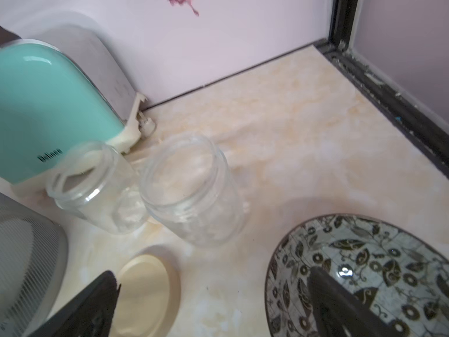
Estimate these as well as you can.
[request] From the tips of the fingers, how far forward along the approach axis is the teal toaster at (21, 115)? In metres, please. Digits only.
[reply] 0.231
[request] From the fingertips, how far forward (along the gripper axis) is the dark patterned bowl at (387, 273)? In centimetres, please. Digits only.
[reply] 4.5
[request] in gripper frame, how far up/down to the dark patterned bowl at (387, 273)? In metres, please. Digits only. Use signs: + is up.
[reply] -0.053
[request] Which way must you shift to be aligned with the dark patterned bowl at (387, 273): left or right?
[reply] right
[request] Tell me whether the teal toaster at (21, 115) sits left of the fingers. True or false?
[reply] True
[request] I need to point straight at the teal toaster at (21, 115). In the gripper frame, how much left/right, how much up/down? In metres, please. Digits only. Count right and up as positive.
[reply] -0.289, 0.022
